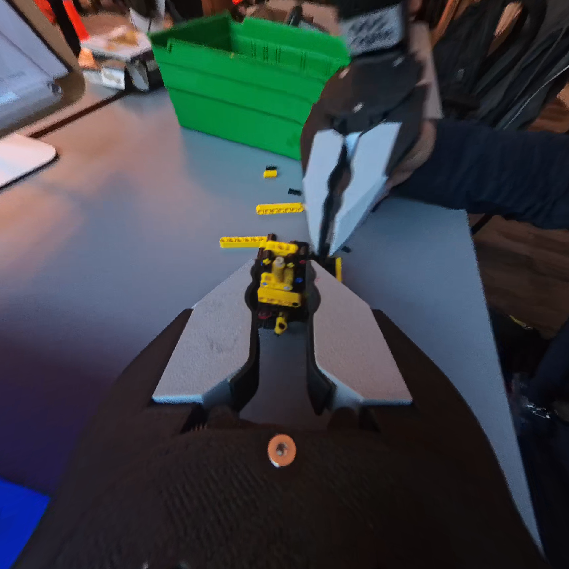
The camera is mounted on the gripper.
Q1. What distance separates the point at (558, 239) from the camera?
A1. 1526 mm

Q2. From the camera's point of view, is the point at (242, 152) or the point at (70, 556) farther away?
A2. the point at (242, 152)

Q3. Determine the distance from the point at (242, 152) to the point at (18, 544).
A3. 406 mm

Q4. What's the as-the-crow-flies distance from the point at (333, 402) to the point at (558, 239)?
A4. 2290 mm

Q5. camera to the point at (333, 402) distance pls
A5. 70 mm

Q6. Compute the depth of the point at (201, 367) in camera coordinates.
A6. 71 mm

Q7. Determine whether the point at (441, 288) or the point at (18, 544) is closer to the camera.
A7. the point at (18, 544)

